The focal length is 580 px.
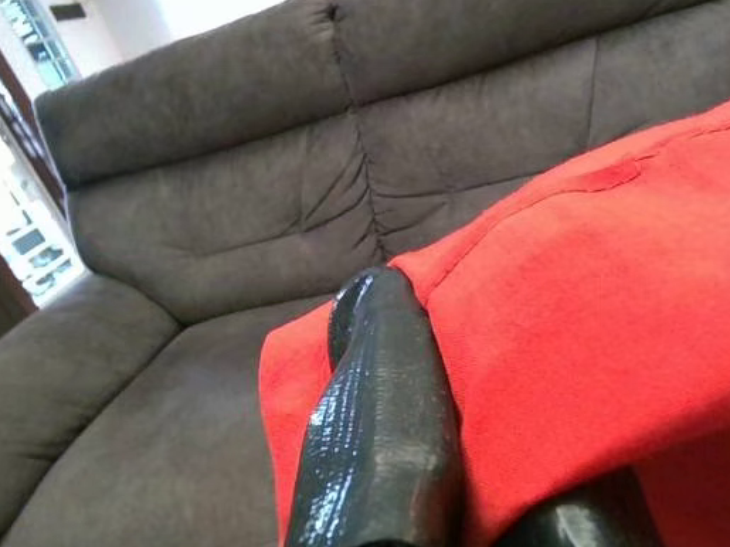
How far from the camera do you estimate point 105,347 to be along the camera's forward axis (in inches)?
40.57

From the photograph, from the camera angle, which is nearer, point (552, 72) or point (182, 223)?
point (552, 72)

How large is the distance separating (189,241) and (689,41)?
923 mm

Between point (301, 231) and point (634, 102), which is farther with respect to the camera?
point (301, 231)

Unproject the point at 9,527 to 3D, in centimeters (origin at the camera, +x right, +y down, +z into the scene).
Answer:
(-47.2, 33.8, 80.3)

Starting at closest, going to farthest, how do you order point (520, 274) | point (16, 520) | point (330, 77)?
point (520, 274) → point (16, 520) → point (330, 77)

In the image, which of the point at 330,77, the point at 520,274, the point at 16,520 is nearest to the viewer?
the point at 520,274

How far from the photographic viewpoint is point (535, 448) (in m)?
0.053

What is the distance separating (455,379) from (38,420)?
989 millimetres

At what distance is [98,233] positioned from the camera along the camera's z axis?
3.843 ft

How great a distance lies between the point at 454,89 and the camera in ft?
3.082

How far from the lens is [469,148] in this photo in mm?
938

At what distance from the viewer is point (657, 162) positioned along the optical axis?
7.3cm

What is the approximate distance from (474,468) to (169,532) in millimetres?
747

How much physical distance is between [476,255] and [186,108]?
42.24 inches

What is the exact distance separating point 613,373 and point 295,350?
0.229 feet

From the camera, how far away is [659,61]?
838mm

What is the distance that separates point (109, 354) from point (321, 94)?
1.914 ft

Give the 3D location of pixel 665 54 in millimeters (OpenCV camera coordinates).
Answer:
(460, -335, 836)

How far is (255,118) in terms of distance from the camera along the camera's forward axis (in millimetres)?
1039

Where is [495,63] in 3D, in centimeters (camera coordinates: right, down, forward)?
(21.2, -34.3, 91.2)

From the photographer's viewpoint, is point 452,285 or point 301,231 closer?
point 452,285

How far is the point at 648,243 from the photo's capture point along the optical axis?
0.058 m
